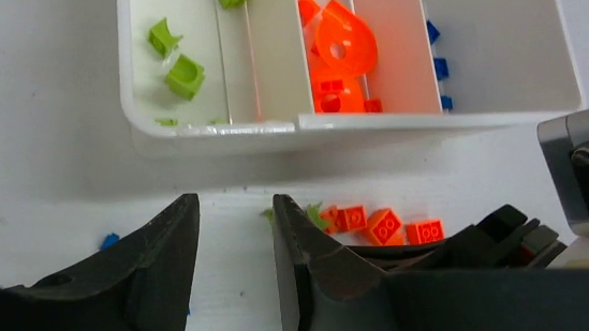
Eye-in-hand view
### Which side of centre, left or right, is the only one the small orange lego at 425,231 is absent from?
left

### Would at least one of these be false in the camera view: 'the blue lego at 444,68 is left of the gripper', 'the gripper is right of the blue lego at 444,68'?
yes

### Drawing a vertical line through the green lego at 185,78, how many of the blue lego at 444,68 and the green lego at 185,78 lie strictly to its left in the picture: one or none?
none

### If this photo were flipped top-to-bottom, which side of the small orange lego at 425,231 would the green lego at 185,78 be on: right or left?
left

